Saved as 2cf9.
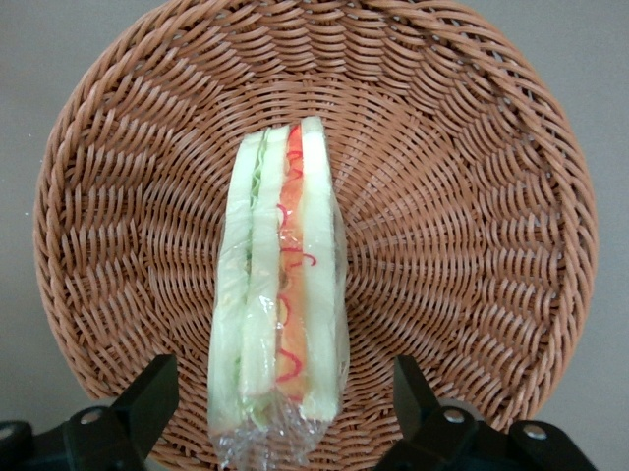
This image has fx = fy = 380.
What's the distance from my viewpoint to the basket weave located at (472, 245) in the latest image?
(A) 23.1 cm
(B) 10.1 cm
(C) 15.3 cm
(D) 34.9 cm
(A) 23.1 cm
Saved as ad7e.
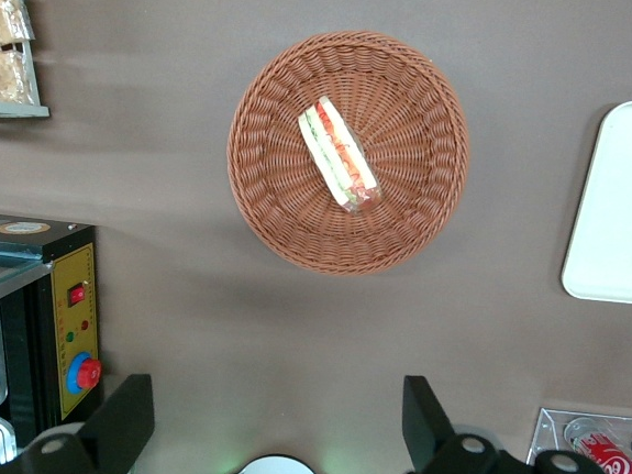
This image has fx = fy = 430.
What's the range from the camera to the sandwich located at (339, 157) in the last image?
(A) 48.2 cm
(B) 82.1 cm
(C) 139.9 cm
(A) 48.2 cm
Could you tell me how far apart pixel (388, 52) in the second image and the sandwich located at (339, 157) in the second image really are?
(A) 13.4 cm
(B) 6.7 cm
(A) 13.4 cm
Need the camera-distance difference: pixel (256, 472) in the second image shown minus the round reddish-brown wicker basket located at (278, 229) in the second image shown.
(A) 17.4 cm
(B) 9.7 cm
(B) 9.7 cm
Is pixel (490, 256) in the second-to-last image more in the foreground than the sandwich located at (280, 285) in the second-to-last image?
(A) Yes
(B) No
(B) No
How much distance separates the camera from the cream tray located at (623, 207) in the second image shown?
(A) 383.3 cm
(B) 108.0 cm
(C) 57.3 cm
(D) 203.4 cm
(C) 57.3 cm
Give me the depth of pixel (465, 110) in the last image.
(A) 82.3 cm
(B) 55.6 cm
(B) 55.6 cm
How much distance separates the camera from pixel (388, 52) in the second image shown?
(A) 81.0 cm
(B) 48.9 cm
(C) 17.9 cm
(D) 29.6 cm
(B) 48.9 cm
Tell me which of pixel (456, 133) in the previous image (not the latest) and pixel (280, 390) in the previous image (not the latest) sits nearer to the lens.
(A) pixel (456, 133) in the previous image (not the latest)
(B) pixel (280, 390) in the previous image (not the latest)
(B) pixel (280, 390) in the previous image (not the latest)
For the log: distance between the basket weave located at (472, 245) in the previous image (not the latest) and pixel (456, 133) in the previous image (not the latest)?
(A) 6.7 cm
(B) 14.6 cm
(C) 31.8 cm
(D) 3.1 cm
(A) 6.7 cm
